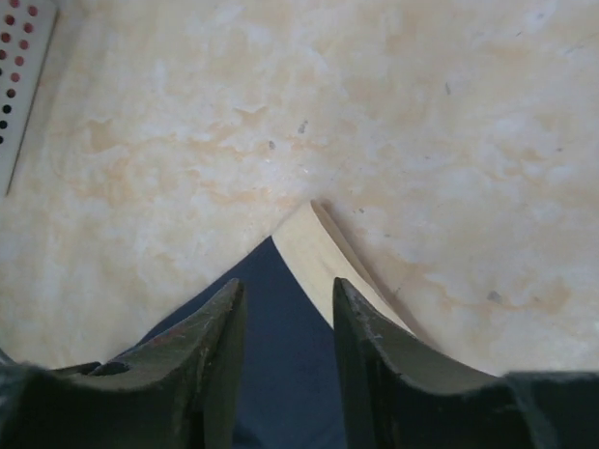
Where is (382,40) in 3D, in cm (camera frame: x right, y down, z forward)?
(5.0, -11.2, 25.3)

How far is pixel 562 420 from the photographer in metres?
0.032

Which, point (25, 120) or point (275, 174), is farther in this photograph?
point (25, 120)

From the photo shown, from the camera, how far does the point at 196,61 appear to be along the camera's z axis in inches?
12.31

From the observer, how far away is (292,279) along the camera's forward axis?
10.23 inches

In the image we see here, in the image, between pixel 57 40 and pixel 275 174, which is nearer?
pixel 275 174

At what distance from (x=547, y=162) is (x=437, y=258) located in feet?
0.248

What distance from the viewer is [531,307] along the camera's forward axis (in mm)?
218

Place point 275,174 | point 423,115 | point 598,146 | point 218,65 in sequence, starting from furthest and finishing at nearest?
point 218,65, point 275,174, point 423,115, point 598,146

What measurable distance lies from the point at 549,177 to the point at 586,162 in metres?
0.018

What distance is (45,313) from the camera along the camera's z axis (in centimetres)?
38.6

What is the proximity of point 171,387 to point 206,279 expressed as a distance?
0.246 metres

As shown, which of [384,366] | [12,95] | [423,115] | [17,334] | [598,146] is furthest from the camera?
[17,334]

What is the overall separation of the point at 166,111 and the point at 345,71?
0.480 feet

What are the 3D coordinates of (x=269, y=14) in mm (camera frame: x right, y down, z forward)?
(-21, -144, 287)

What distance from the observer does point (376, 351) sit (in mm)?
85

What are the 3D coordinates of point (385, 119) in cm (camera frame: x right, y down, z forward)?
(5.2, -6.3, 25.2)

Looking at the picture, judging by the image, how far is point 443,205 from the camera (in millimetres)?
237

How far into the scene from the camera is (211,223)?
30.6cm

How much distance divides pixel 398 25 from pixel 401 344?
8.63 inches

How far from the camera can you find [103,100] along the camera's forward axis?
355 mm

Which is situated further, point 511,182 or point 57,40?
point 57,40

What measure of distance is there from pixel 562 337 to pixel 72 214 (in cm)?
37.9
